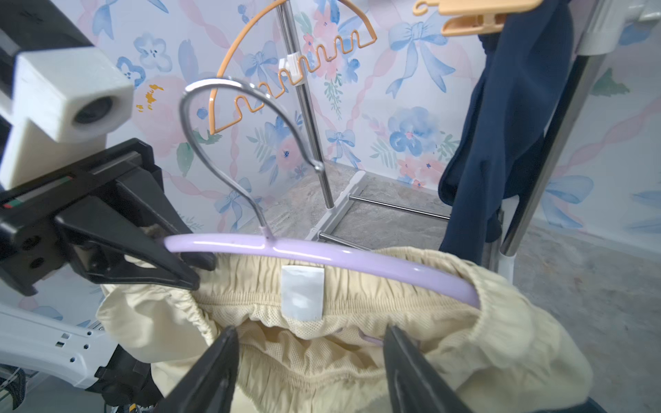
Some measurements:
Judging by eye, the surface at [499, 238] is 454 millimeters from the camera.
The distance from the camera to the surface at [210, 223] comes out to 754 millimeters.
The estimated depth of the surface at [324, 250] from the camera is 117 millimeters.
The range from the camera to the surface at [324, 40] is 688 millimeters.
